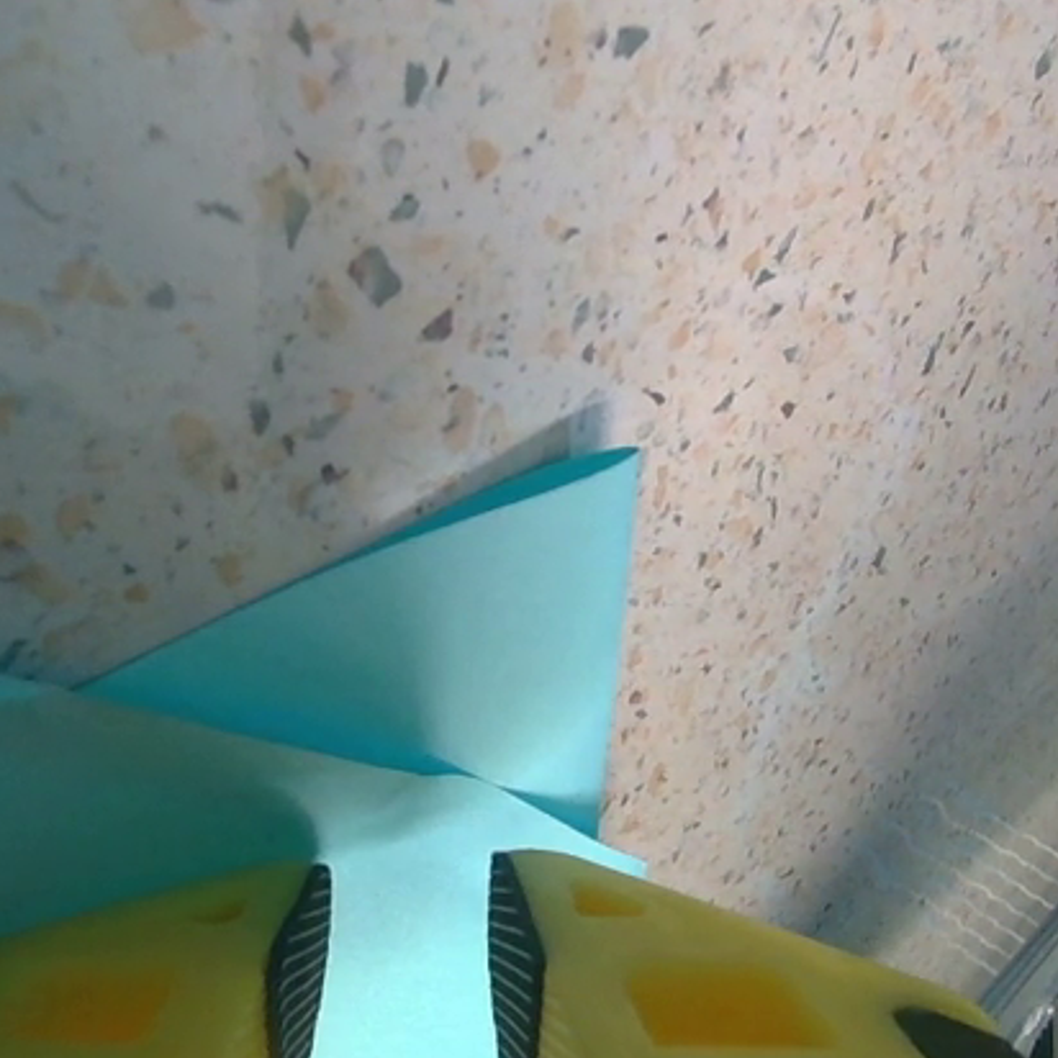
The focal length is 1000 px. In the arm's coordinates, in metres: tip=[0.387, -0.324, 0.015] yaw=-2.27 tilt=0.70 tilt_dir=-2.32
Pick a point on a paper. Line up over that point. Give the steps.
Paper: pixel (455, 648)
Where the gripper would land: (367, 862)
Offset right in the image ≈ 0.010 m
Offset up in the image ≈ 0.022 m
Image right, in the arm's axes = (cos(yaw), sin(yaw)) = (cos(-2.27), sin(-2.27)) = (-0.644, -0.765)
Image up, in the arm's axes = (-sin(yaw), cos(yaw)) = (0.765, -0.644)
Move = offset right × image right + offset up × image up = 0.010 × (-0.644, -0.765) + 0.022 × (0.765, -0.644) = (0.010, -0.022) m
New position = tip + move = (0.387, -0.324) + (0.010, -0.022) = (0.397, -0.346) m
Length of the move = √(0.010² + (-0.022)²) = 0.024 m
Lined up already (within 0.02 m)? 0.024 ≥ 0.02, so no
